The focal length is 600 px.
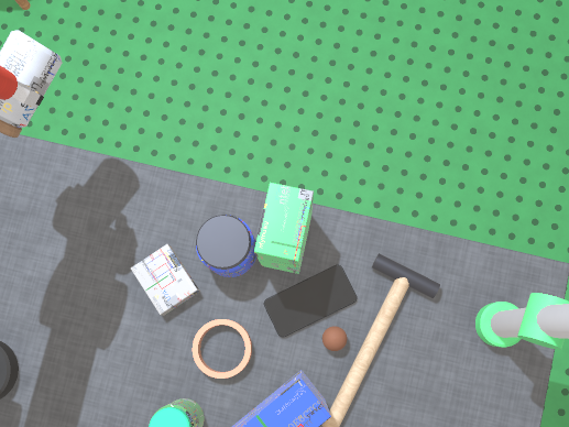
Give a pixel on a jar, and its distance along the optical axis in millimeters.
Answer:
[176,424], 827 millimeters

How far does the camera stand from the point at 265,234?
0.83 metres

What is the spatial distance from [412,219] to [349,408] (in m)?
0.81

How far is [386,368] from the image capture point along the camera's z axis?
94.8 cm

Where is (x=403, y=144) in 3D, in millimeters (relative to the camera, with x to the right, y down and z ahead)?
(335, -192, 1697)

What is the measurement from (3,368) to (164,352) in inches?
9.93

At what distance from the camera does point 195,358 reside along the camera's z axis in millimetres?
937

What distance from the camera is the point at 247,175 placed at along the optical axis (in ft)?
5.55

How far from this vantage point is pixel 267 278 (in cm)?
98.4

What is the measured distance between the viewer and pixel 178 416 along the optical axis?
83.0 centimetres

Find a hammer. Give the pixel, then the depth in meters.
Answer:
(378, 331), 0.936 meters

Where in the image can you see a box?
(165, 280)

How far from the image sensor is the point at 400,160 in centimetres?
168.8

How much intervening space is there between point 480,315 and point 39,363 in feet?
2.37

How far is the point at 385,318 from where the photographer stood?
3.083 ft

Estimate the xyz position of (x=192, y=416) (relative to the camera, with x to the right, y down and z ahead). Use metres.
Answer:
(-0.135, 0.297, 0.852)
